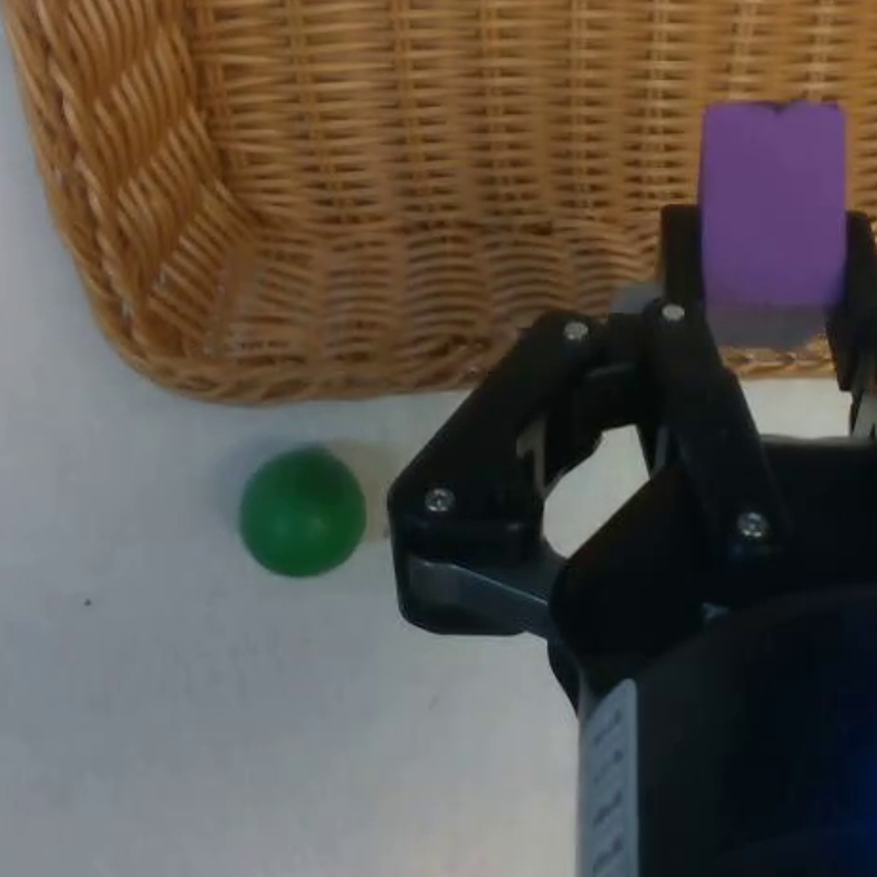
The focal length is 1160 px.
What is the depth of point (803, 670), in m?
0.114
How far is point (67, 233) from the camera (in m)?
0.305
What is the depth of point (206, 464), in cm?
41.0
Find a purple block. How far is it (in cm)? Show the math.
Pixel: (773, 176)
Edges: (773, 103), (773, 344)
Size in the image = 344 - 103 = 241 px
True size ≈ 4.4 cm
Distance = focal length * true size / size in the image = 1160 * 4.4 / 241 = 21.2 cm
